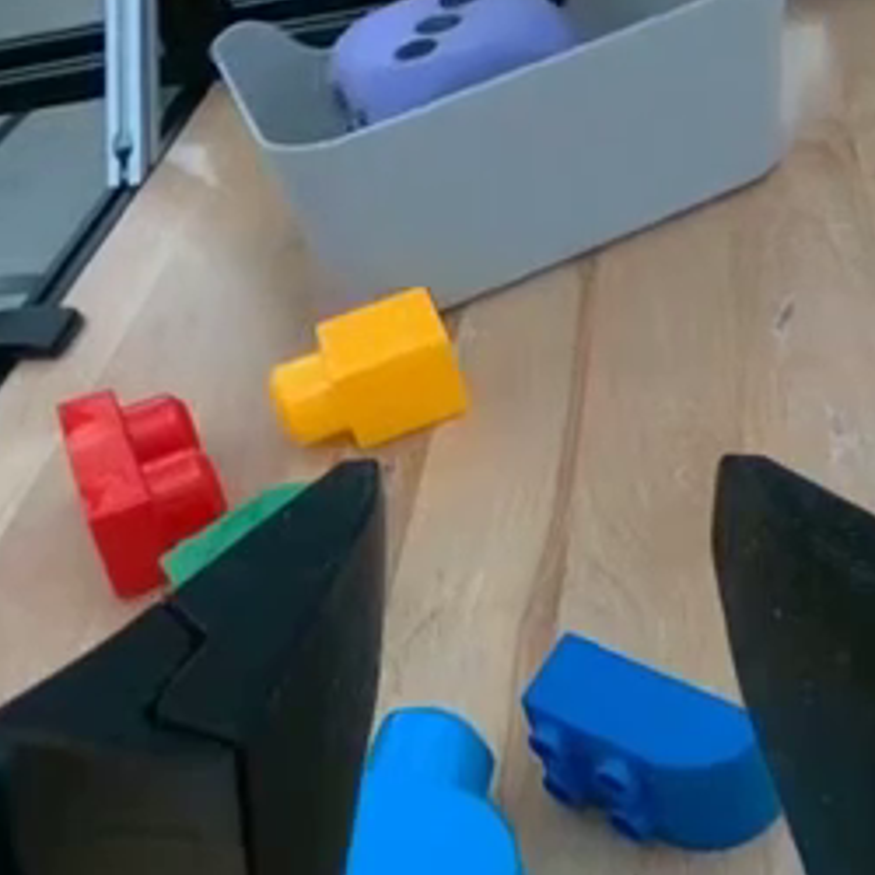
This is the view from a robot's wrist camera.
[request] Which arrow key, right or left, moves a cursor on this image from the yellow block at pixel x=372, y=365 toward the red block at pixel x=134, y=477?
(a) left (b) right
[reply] (a)
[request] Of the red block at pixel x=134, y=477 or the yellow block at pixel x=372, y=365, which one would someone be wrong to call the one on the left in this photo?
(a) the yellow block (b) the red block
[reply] (a)
